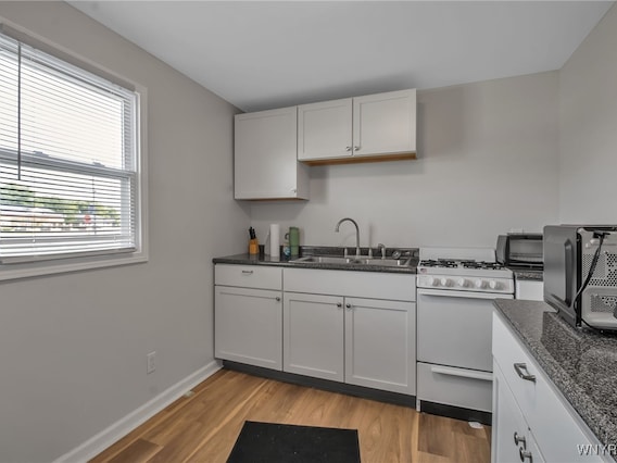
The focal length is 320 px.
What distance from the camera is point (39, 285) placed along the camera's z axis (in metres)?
1.43

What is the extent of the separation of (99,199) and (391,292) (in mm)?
1836

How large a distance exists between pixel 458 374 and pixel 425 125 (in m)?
1.85

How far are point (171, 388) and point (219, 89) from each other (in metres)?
2.25

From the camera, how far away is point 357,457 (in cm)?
169

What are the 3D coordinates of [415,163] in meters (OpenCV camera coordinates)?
(0.88, -0.56, 2.72)

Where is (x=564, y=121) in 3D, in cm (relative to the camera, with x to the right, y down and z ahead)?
(175, -76, 231)

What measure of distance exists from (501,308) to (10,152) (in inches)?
82.3

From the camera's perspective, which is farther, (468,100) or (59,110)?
(468,100)

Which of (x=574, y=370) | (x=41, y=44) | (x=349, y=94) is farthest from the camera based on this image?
(x=349, y=94)

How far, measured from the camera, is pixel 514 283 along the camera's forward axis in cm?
191

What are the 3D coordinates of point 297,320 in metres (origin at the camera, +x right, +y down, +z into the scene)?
(-0.09, 0.65, 2.40)

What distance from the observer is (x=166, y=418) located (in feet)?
6.48

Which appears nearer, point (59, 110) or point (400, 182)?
point (59, 110)

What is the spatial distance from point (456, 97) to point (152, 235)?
2.48 metres

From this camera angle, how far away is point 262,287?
248 cm

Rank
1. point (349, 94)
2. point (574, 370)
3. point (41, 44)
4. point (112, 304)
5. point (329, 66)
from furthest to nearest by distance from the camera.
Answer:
point (349, 94) → point (329, 66) → point (112, 304) → point (41, 44) → point (574, 370)

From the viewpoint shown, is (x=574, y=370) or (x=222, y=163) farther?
(x=222, y=163)

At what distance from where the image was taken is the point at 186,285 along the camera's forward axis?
232cm

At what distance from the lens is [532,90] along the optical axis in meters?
2.44

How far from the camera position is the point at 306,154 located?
8.75 ft

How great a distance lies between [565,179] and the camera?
231 cm

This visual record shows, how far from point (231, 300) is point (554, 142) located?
8.76 ft
